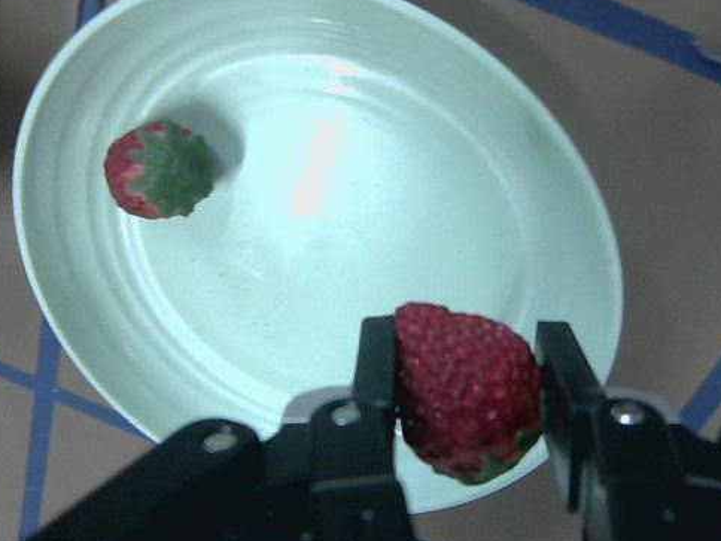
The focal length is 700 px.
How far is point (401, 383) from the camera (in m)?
0.14
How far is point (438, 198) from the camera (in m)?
0.22
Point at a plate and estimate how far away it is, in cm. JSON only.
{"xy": [395, 172], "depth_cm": 22.3}
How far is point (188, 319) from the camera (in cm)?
26.4
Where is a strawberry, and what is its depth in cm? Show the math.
Position in the image: (468, 373)
Edges: (466, 315), (472, 484)
Span in pixels = sqrt((472 - 466)**2 + (484 - 315)**2) = 169 px
Real span ~ 3.4 cm
Distance = focal length * real span / span in pixels = 700 * 3.4 / 169 = 14.1 cm
